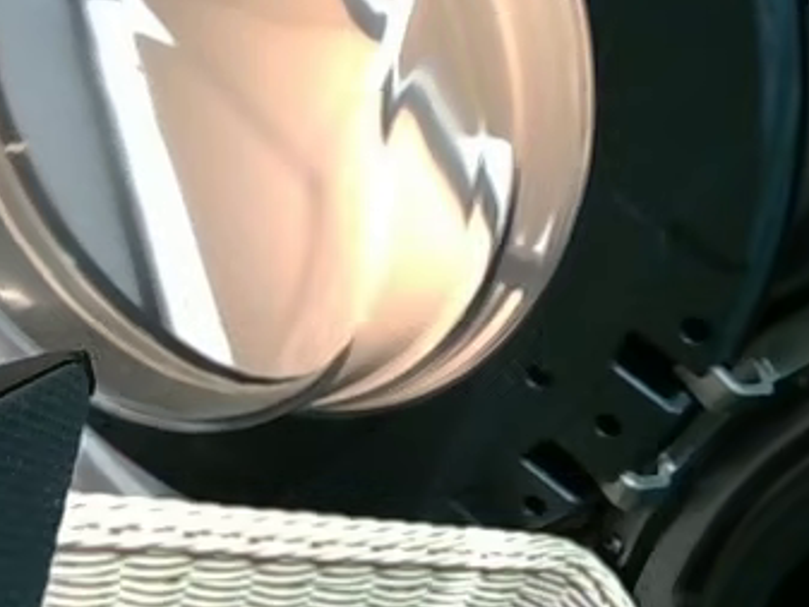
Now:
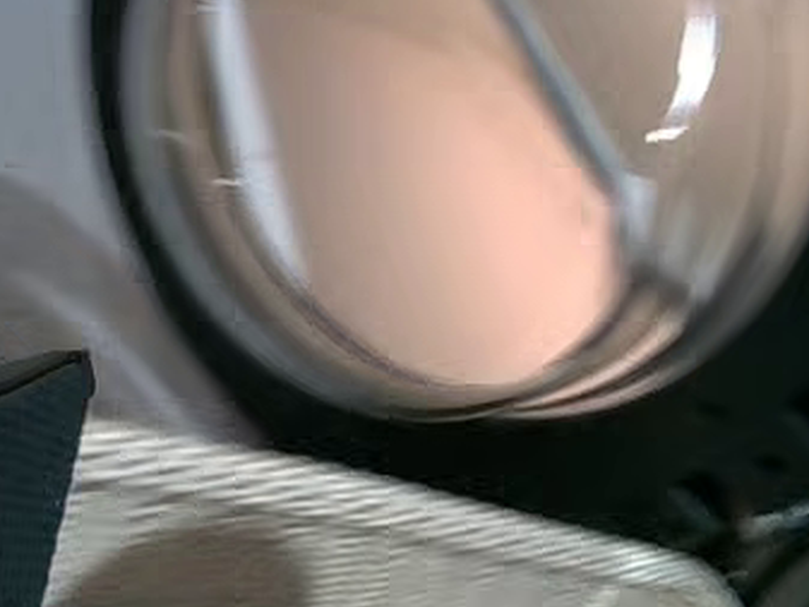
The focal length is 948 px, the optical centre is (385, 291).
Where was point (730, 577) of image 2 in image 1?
[603, 550]
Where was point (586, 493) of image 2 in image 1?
[440, 479]
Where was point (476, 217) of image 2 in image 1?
[252, 204]
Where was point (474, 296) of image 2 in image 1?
[265, 288]
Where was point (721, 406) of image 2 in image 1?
[548, 370]
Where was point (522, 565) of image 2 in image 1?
[308, 573]
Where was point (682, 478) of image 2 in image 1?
[528, 451]
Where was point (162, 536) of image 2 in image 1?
out of view
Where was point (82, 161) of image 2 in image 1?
out of view
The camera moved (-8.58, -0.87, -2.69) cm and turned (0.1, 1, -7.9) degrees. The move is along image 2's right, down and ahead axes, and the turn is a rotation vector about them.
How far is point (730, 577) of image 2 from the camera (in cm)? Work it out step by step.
In image 1: (603, 550)
Lens distortion: small
Without the rotation = (603, 550) rotated by (-0.1, -1, 7.9) degrees = (548, 577)
Shift in x = 548 - 730 = -182 px
Pixels from centre = 548 - 385 = 163 px
Depth = (focal length * move right - pixels from centre * move ahead) / shift = (948 * (-8.58) - 163 * (-2.69)) / (-182) = (-8133.84 - (-438.47)) / (-182) = -7695.37 / (-182) = 42.3 cm
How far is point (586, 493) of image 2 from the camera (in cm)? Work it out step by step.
In image 1: (440, 479)
Lens distortion: small
Without the rotation = (440, 479) rotated by (-0.1, -1, 7.9) degrees = (397, 485)
Shift in x = 397 - 586 = -189 px
Pixels from centre = 397 - 385 = 12 px
Depth = (focal length * move right - pixels from centre * move ahead) / shift = (948 * (-8.58) - 12 * (-2.69)) / (-189) = (-8133.84 - (-32.28)) / (-189) = -8101.56 / (-189) = 42.9 cm
